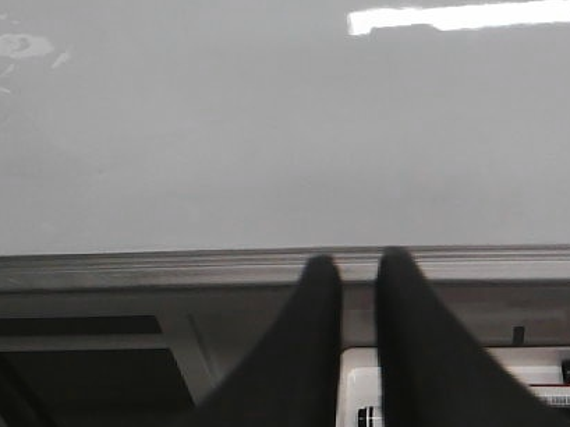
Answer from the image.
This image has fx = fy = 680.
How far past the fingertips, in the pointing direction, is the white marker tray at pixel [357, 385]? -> approximately 26.1 cm
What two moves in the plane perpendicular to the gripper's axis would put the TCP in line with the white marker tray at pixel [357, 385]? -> right by 0.1 cm; down by 25.3 cm
